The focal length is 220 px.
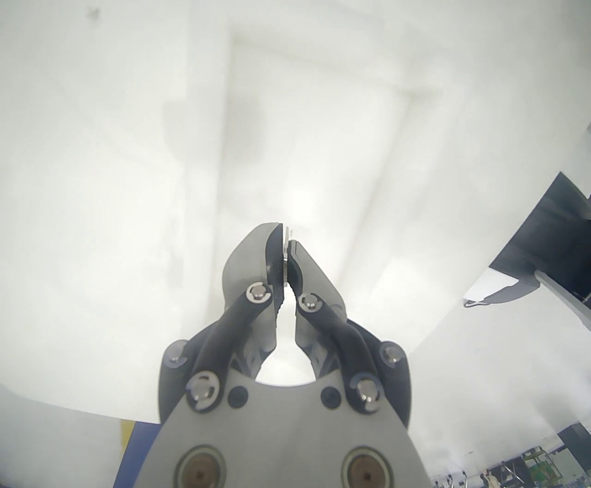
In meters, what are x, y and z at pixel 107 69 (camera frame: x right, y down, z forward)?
(-0.122, -0.119, 0.138)

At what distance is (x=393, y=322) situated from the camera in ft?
0.942

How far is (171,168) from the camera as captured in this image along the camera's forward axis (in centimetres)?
17.4

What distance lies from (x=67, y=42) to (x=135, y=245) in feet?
0.514

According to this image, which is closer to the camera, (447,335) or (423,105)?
(423,105)

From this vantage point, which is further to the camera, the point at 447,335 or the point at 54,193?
the point at 447,335

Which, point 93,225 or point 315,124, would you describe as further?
point 93,225

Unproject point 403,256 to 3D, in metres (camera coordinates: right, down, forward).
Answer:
(0.126, 0.014, 0.235)

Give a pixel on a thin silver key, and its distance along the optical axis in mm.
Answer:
(286, 253), 128 mm

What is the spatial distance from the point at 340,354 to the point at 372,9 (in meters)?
0.204

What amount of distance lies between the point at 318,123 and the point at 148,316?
26.7 cm

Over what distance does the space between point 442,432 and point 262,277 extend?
3420 millimetres

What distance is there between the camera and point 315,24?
0.449 feet

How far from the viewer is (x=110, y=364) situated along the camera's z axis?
28.9 centimetres

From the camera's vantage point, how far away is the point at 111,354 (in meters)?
0.278

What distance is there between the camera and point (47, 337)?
255 millimetres

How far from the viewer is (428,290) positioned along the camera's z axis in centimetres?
26.5

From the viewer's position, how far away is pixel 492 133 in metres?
0.179
